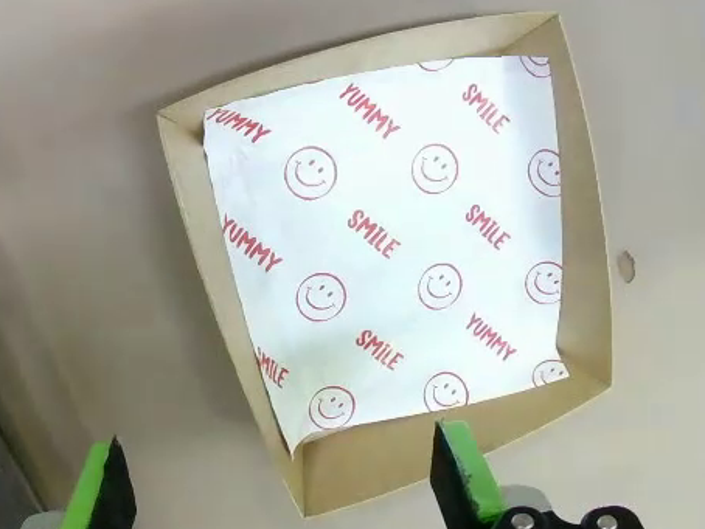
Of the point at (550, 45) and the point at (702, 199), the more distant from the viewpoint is the point at (702, 199).
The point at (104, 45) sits 160 millimetres from the camera.
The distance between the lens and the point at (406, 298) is 206 millimetres.
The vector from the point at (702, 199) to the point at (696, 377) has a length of 100 millimetres.
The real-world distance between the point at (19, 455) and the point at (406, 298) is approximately 162 millimetres.
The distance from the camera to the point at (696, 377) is 271 millimetres.
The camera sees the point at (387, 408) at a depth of 214 millimetres.
